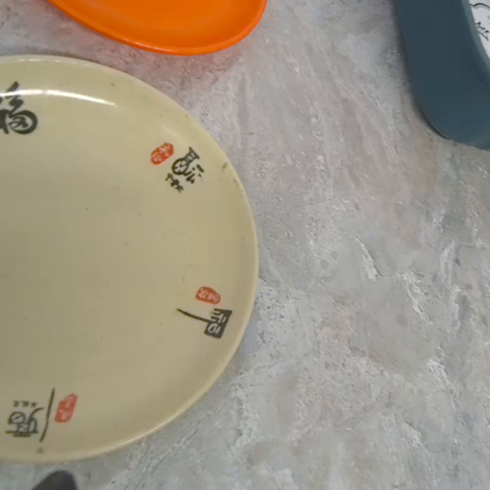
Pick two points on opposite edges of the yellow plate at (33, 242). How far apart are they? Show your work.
Physical size ~ 14.9 cm
Edges: (34, 56), (34, 460)
Size in the image = 460 - 56 = 404 px
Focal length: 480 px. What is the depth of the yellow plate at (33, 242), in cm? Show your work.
Distance = focal length * physical size / size in the image = 480 * 14.9 / 404 = 17.7 cm
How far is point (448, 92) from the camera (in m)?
0.324
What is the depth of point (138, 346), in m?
0.202
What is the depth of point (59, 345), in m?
0.188
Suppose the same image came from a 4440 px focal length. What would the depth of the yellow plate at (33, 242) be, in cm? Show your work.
Distance = focal length * physical size / size in the image = 4440 * 14.9 / 404 = 163.8 cm
